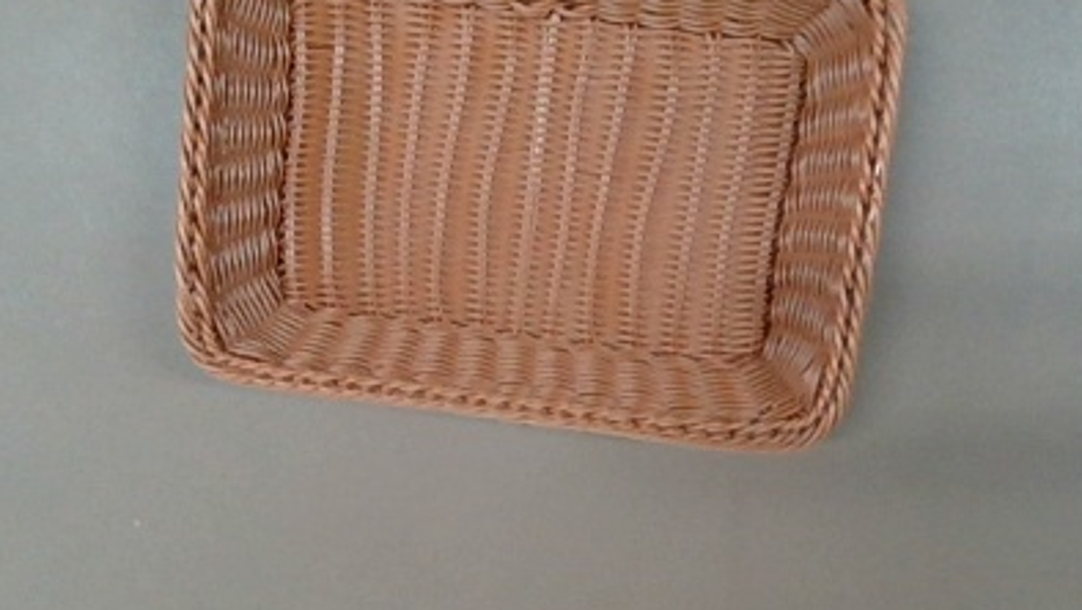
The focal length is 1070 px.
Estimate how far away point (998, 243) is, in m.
0.579
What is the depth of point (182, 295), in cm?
53.6
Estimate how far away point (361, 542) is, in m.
0.619
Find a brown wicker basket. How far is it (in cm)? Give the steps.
Pixel: (229, 171)
Opposite edges: (181, 121), (881, 213)
Size in the image = sqrt((881 - 181)^2 + (213 - 121)^2) = 706 px
Actual size: about 34.5 cm
Distance = focal length * actual size / size in the image = 1070 * 34.5 / 706 = 52.3 cm
